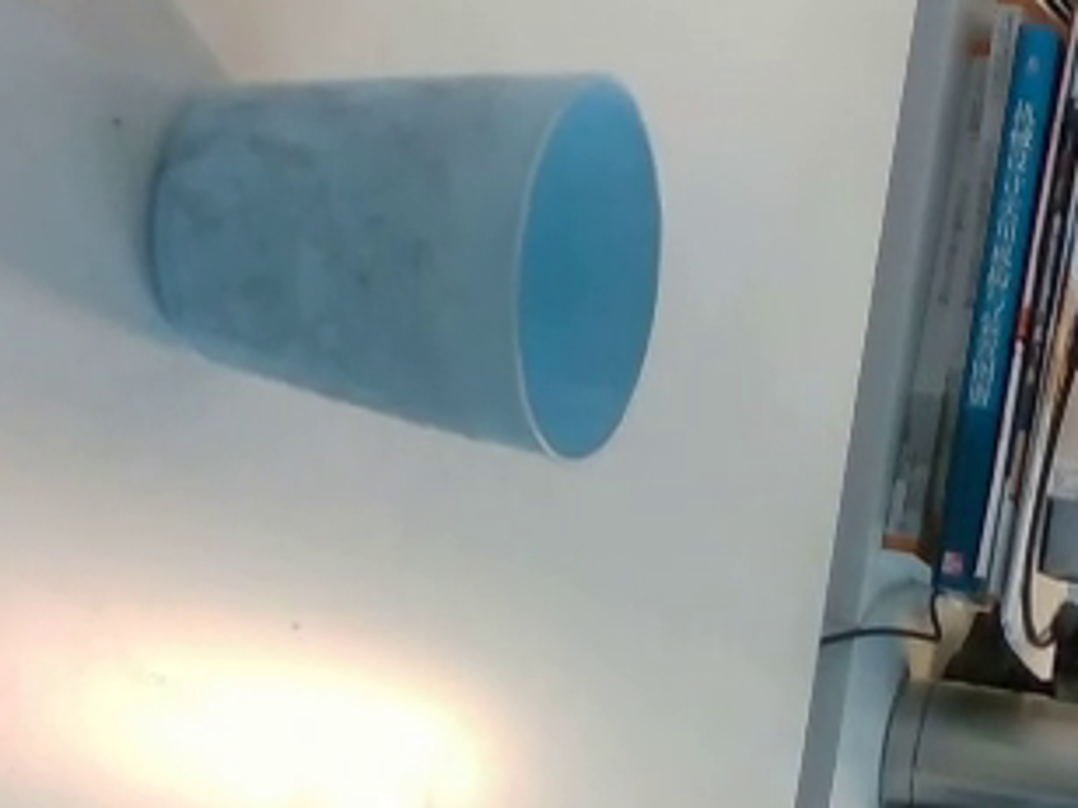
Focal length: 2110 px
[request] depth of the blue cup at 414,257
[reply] 407 mm.
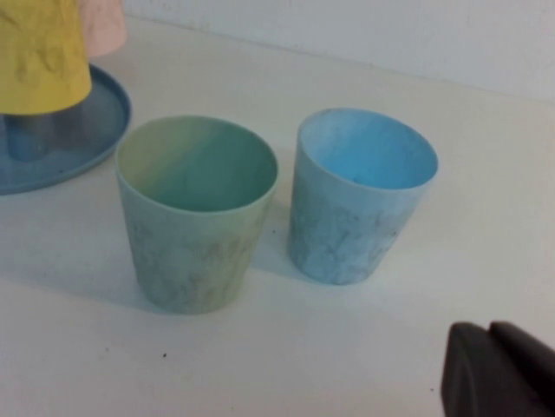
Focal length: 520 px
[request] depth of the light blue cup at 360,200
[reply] 274 mm.
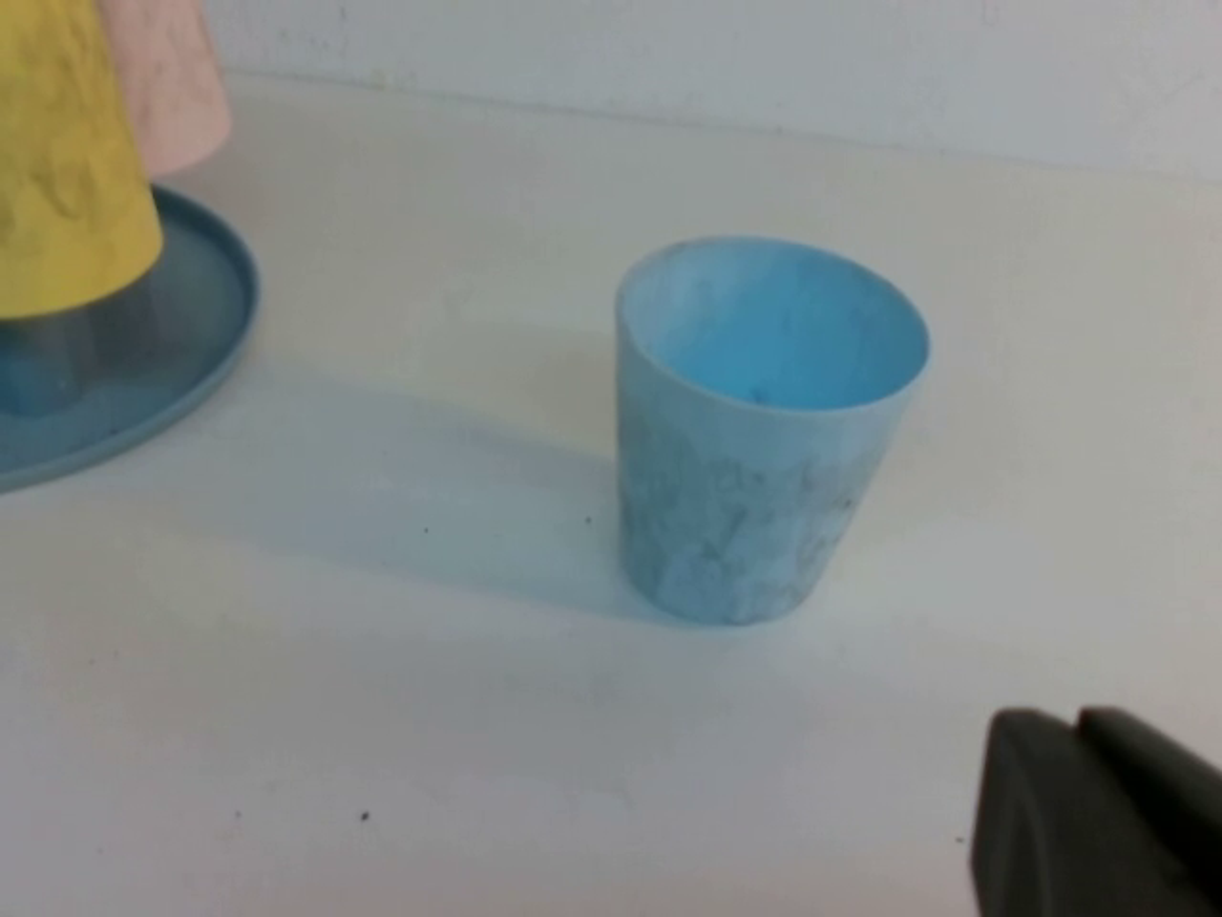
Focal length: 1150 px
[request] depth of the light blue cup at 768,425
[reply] 272 mm.
